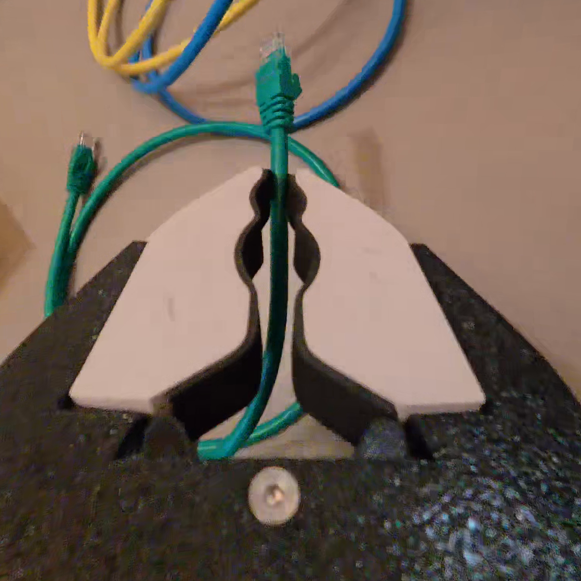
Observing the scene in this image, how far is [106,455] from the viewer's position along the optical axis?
6.1 cm

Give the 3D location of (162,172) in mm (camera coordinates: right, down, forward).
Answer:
(-75, -70, 233)

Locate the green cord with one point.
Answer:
(277, 249)

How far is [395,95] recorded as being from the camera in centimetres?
19.8

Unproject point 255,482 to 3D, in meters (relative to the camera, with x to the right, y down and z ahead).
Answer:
(-0.004, 0.022, 0.056)

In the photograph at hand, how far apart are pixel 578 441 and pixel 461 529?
25mm

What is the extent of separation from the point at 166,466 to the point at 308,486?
0.058ft

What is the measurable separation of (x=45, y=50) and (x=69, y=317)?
305 mm

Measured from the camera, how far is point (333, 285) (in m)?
0.085

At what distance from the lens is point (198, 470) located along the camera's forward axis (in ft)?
0.185

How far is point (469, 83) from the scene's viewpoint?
18.8cm

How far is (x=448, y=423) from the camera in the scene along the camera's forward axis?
0.218 feet

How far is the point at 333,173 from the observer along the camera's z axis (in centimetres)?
20.3

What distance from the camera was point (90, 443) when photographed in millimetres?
62
